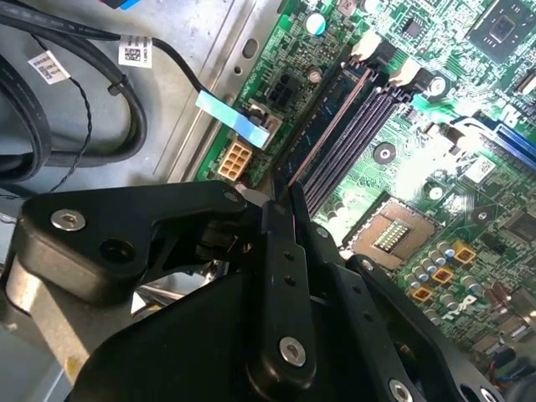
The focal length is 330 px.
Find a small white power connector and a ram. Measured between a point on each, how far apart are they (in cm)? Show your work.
Small white power connector: at (235, 160), depth ≈ 16.3 cm
Ram: at (331, 126), depth ≈ 14.4 cm
Difference in the image plane ≈ 4.5 cm
Depth difference = 16.3 − 14.4 = 1.9 cm
Straight-line distance = √(difference in the image plane² + depth difference²) = √(4.5² + 1.9²) = 4.9 cm
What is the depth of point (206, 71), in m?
0.167
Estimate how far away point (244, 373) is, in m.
0.063
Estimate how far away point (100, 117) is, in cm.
17.8
